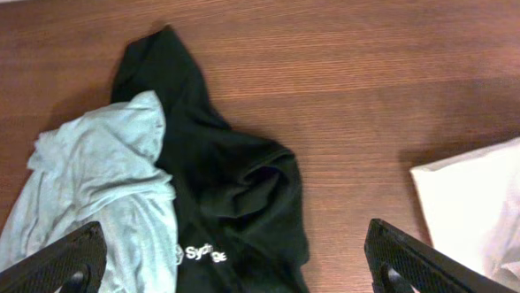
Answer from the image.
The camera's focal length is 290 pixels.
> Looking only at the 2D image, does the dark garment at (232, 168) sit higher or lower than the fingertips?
Higher.
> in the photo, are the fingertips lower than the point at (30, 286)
No.
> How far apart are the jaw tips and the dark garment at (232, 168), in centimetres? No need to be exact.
Roughly 20cm.
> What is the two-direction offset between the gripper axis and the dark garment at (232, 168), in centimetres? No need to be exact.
Left: 1cm and down: 9cm.
